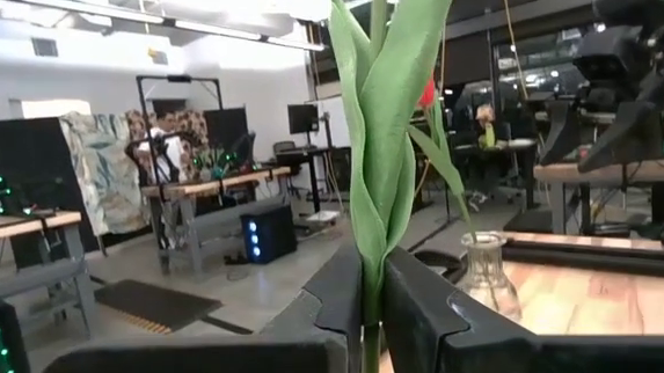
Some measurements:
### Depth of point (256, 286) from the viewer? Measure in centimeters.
301.9 cm, roughly.

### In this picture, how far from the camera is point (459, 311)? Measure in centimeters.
The camera is 6.5 cm from point (459, 311).

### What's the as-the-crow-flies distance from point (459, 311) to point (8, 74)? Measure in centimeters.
I get 546.8 cm.

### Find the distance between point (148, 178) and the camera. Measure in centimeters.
364.9 cm, roughly.

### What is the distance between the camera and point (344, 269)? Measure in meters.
Roughly 0.085 m.

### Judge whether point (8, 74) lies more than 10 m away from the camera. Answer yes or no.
No.

